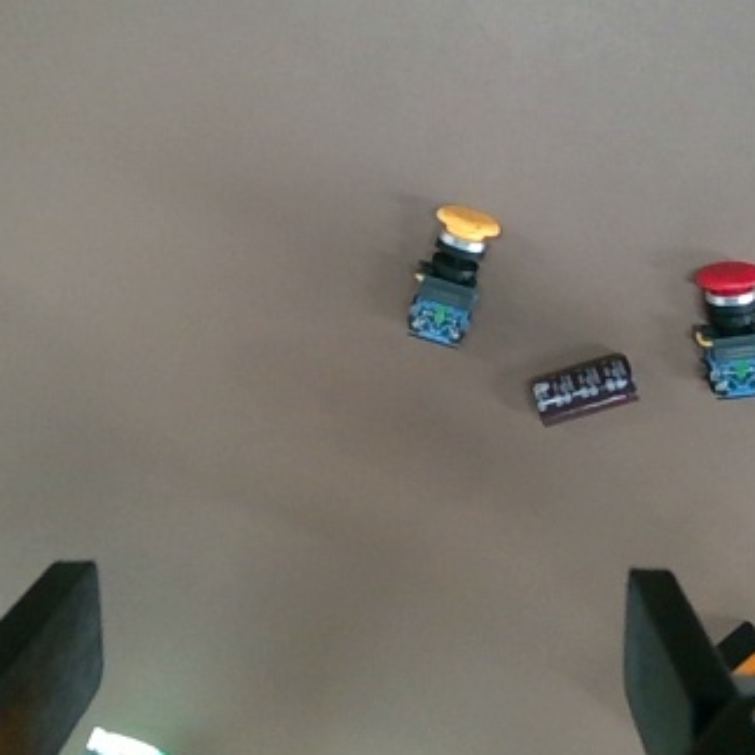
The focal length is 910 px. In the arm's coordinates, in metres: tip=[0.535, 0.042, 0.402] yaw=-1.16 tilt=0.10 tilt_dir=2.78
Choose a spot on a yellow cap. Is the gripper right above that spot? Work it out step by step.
Yellow cap: at (463, 223)
Where the gripper would land: (450, 246)
Offset right in the image ≈ 0.008 m
Offset up in the image ≈ 0.014 m
Image right, in the arm's axes = (cos(yaw), sin(yaw)) = (cos(-1.16), sin(-1.16)) = (0.399, -0.917)
Image up, in the arm's axes = (-sin(yaw), cos(yaw)) = (0.917, 0.399)
Move = offset right × image right + offset up × image up = 0.008 × (0.399, -0.917) + 0.014 × (0.917, 0.399) = (0.016, -0.002) m
Goal = tip + move = (0.535, 0.042) + (0.016, -0.002) = (0.551, 0.040) m
Distance to move = √(0.016² + (-0.002)²) = 0.016 m
Lined up (within 0.02 m)? 0.016 < 0.02, so yes
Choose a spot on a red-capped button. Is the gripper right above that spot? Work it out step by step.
Red-capped button: at (730, 276)
Where the gripper would land: (450, 246)
Offset right in the image ≈ 0.165 m
Offset up in the image ≈ -0.019 m
Image right, in the arm's axes = (cos(yaw), sin(yaw)) = (cos(-1.16), sin(-1.16)) = (0.399, -0.917)
Image up, in the arm's axes = (-sin(yaw), cos(yaw)) = (0.917, 0.399)
Move = offset right × image right + offset up × image up = 0.165 × (0.399, -0.917) + (-0.019) × (0.917, 0.399) = (0.048, -0.159) m
Goal = tip + move = (0.535, 0.042) + (0.048, -0.159) = (0.583, -0.117) m
Distance to move = √(0.048² + (-0.159)²) = 0.166 m
Lined up (within 0.02 m)? 0.166 ≥ 0.02, so no
